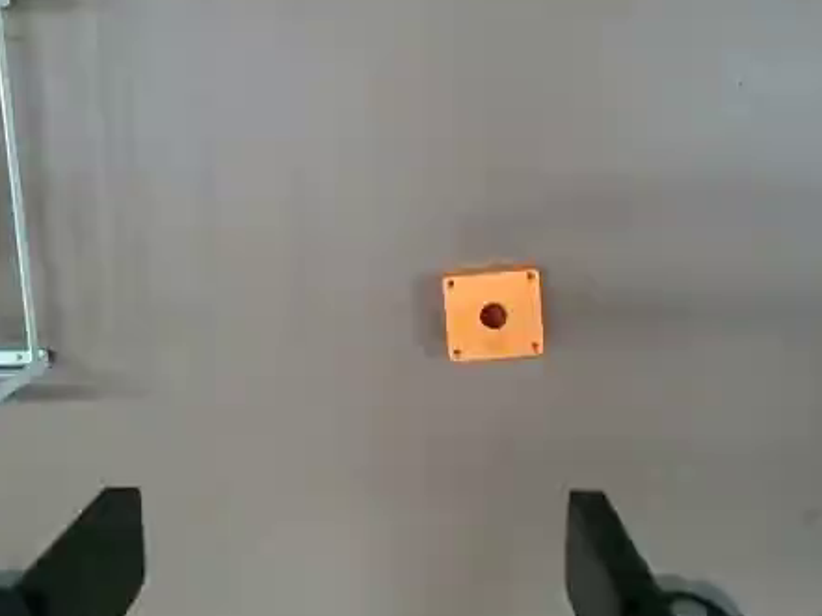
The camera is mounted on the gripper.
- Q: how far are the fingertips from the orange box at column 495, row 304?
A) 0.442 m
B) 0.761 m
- A
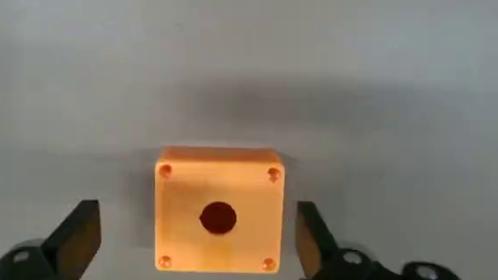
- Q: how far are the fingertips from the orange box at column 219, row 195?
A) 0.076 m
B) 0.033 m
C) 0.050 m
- C
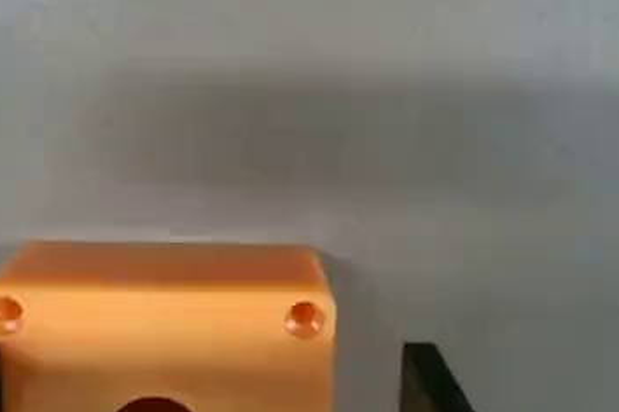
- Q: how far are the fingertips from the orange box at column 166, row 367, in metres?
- 0.014 m
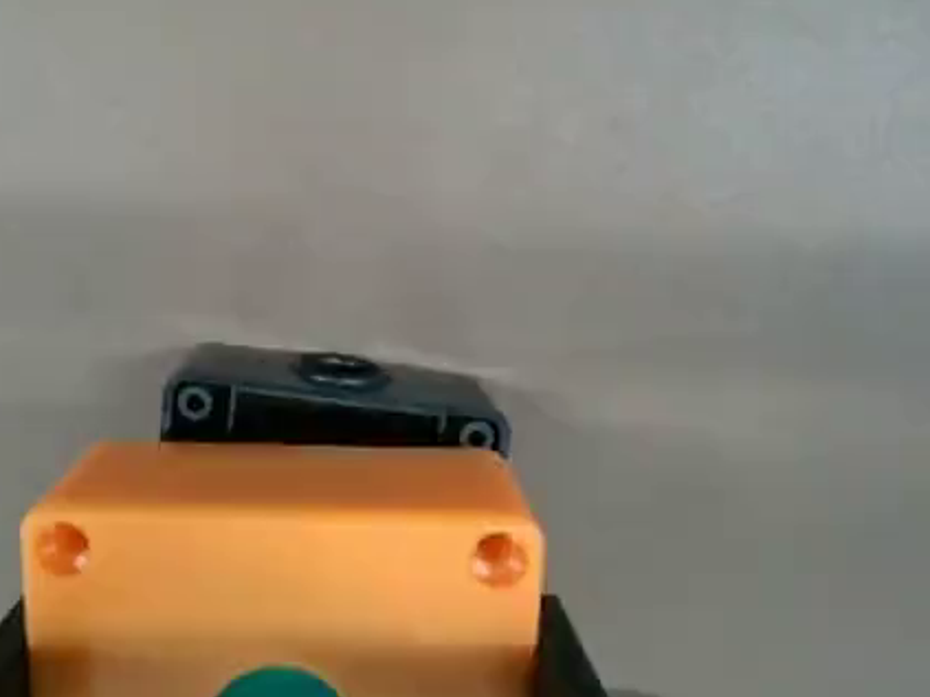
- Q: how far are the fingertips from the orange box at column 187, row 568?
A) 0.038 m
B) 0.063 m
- A
